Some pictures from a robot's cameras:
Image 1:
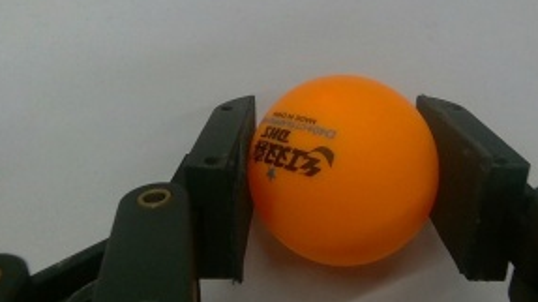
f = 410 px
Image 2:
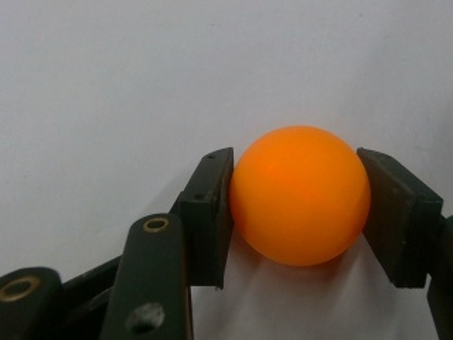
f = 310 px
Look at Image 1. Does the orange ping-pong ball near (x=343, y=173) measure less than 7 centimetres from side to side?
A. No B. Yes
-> B.
